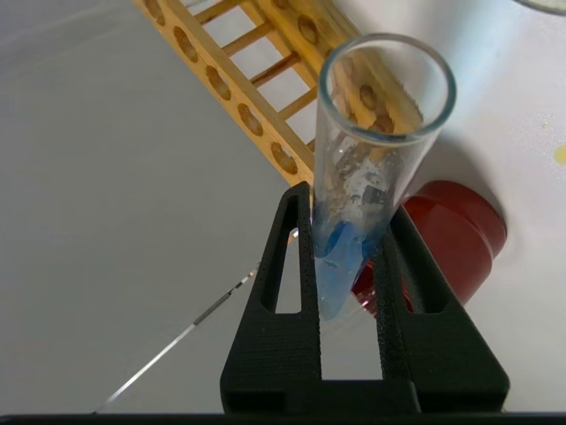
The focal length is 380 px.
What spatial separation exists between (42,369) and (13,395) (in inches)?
1.15

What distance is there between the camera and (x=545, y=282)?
0.247 meters

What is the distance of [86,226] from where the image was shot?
1.278 ft

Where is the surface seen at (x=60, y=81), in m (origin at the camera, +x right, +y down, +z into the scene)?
(-0.232, -0.137, 0.410)

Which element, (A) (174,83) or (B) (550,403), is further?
(A) (174,83)

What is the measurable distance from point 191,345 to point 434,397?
36.0 centimetres

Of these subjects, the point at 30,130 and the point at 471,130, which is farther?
the point at 30,130

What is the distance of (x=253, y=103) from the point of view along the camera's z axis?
209mm

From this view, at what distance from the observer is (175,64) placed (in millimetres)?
441

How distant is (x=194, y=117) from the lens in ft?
1.423

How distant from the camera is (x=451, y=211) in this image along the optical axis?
23.5 centimetres

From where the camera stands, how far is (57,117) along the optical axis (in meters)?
0.403

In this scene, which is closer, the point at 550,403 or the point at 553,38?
the point at 553,38

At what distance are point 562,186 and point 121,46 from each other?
0.440 m

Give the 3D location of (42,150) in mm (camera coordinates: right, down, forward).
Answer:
(-240, -62, 394)

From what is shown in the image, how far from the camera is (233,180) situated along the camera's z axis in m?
0.429

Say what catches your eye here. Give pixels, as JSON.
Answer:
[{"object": "tube", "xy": [375, 147]}]

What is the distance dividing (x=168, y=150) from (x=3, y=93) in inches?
6.57
